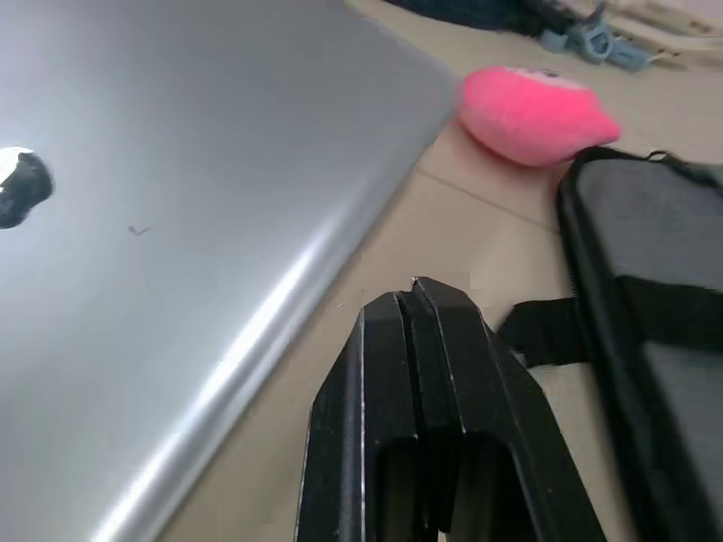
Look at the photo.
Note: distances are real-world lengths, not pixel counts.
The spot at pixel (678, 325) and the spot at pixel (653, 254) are 5 centimetres apart.
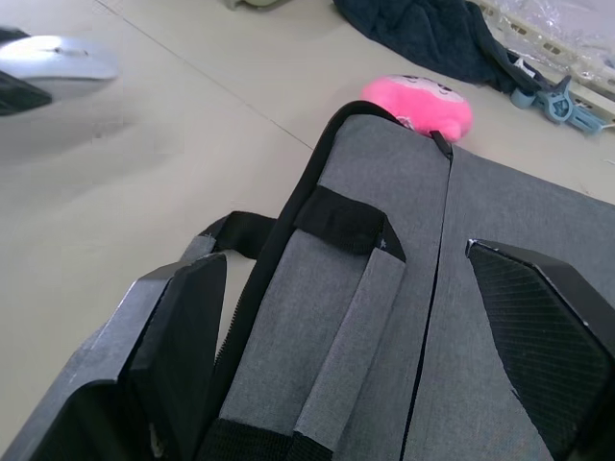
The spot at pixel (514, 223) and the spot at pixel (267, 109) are 23 centimetres apart.
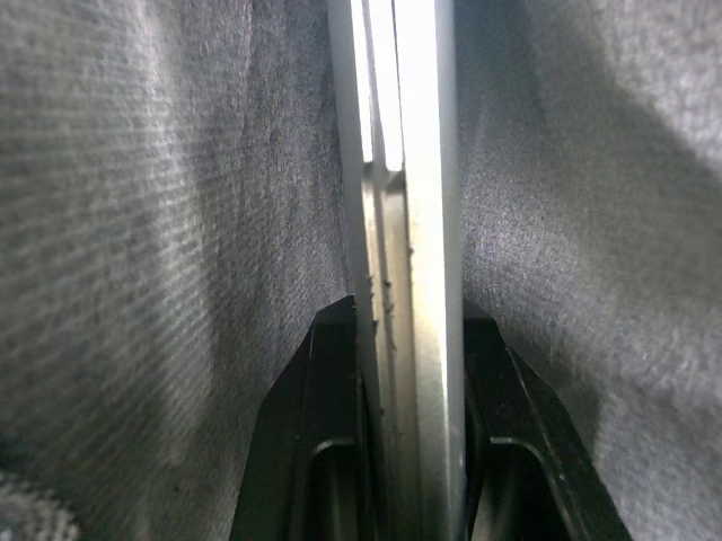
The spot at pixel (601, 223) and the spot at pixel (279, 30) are 8 centimetres apart.
